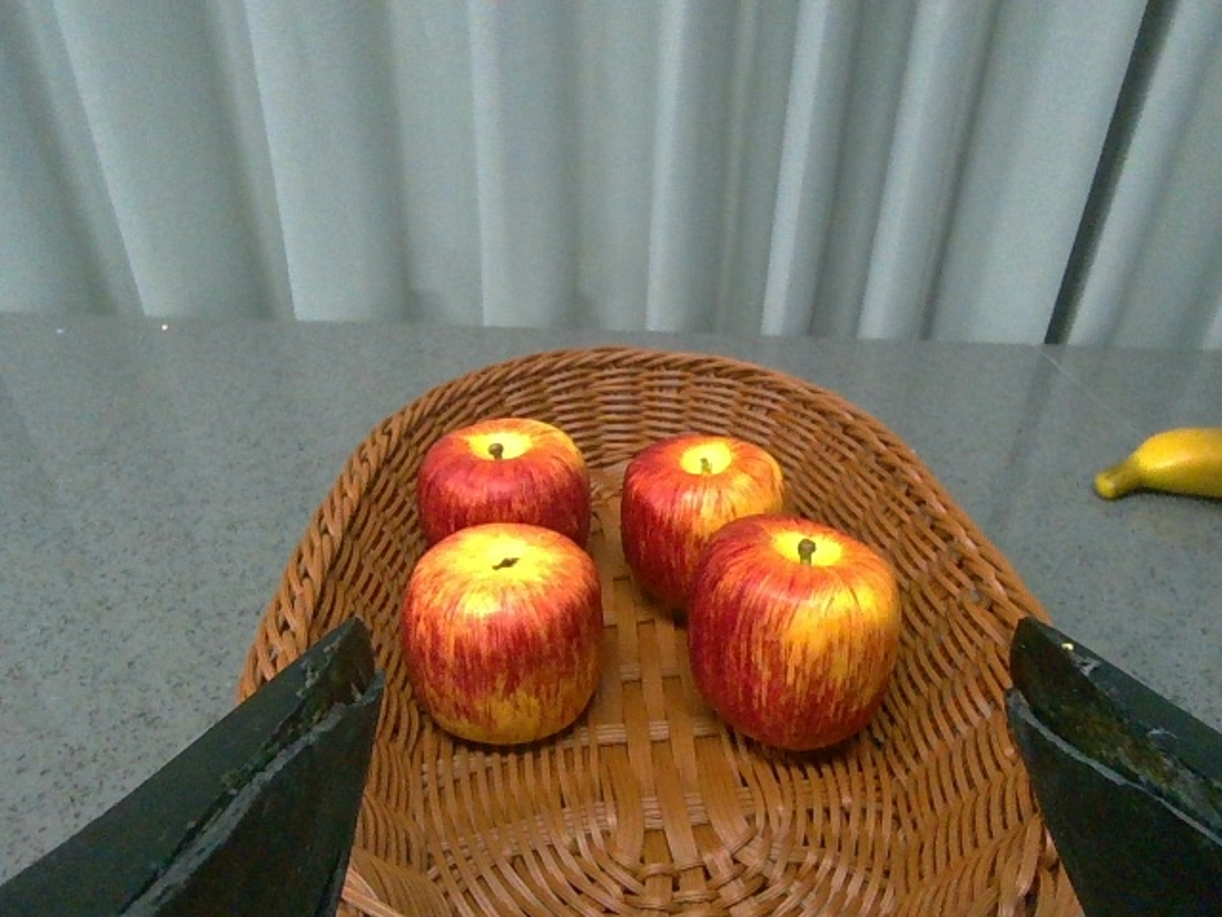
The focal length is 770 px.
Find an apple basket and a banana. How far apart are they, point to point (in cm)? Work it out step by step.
Apple basket: pixel (646, 810), depth: about 23.7 cm
Banana: pixel (1177, 459), depth: about 42.9 cm
Difference in the image plane: about 33.0 cm
Depth difference = 42.9 - 23.7 = 19.2 cm
Distance = sqrt(difference in the image plane^2 + depth difference^2) = sqrt(33.0^2 + 19.2^2) = 38.2 cm
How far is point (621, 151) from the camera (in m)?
0.614
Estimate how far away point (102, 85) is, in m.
0.562
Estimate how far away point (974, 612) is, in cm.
25.3
